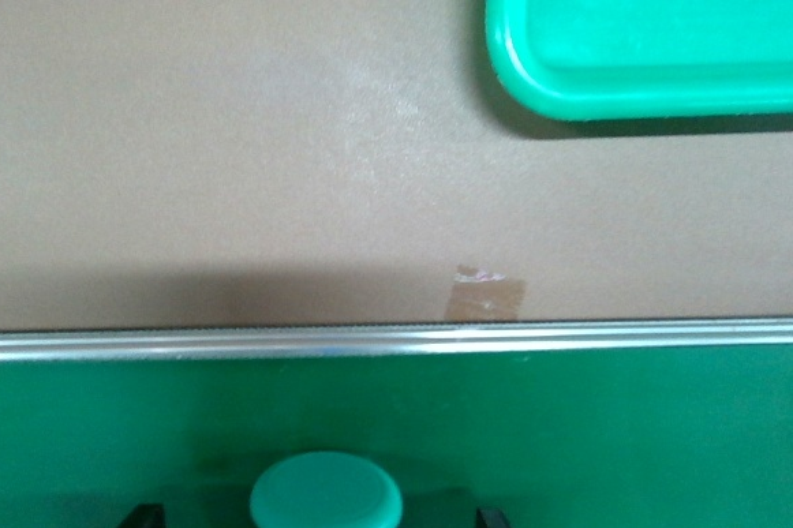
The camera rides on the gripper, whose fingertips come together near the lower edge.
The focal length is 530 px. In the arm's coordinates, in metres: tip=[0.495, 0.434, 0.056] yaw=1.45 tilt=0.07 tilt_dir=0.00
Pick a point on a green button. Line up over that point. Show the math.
Green button: pixel (325, 502)
Spot straight below the gripper: (325, 522)
Error right in the picture ≈ 0.002 m
Error up in the picture ≈ 0.021 m
Picture right, in the arm's axes = (cos(yaw), sin(yaw)) = (cos(1.45), sin(1.45)) = (0.121, 0.993)
Picture up, in the arm's axes = (-sin(yaw), cos(yaw)) = (-0.993, 0.121)
Move = error right × picture right + error up × picture up = 0.002 × (0.121, 0.993) + 0.021 × (-0.993, 0.121) = (-0.021, 0.005) m
Target = tip + move = (0.495, 0.434) + (-0.021, 0.005) = (0.474, 0.439) m
Length of the move = √((-0.021)² + 0.005²) = 0.022 m
Already lined up (within 0.02 m)? 0.022 ≥ 0.02, so no
